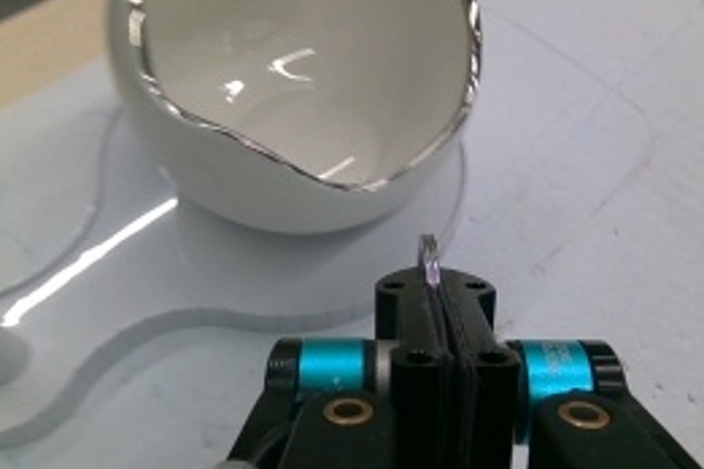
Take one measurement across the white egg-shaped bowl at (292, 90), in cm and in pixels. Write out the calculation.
True span ~ 12.2 cm
Edges: (122, 101), (473, 101)
Span in the image = 473 - 122 = 351 px
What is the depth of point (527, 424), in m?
0.08
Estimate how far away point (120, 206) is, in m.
0.25
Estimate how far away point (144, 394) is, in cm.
22.4
